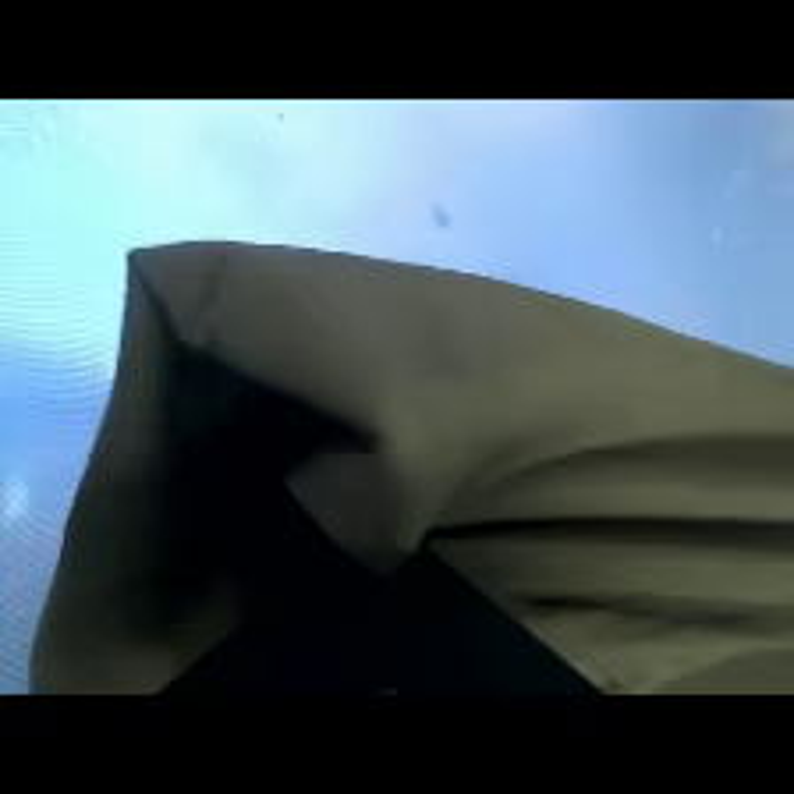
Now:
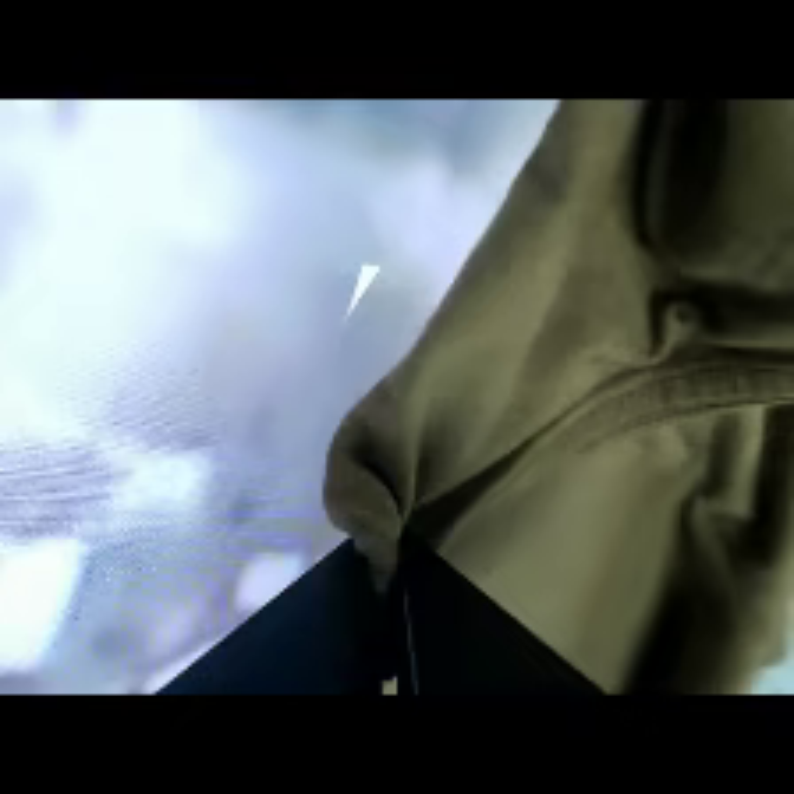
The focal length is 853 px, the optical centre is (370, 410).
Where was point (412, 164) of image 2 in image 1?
out of view
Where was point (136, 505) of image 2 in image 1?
out of view
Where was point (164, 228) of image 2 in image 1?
out of view
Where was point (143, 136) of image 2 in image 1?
out of view
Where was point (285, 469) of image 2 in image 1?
out of view
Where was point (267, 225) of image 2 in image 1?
out of view
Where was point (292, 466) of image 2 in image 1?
out of view
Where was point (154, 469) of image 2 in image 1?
out of view
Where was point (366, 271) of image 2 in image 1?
out of view
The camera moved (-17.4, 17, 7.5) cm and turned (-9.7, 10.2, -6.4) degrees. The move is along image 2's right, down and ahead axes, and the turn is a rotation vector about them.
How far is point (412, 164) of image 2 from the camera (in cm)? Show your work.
Match in image 1: out of view, so can't triangulate
Estimated depth ~ 15.8 cm
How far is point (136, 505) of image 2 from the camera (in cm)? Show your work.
Match in image 1: out of view, so can't triangulate
Estimated depth ~ 15.7 cm
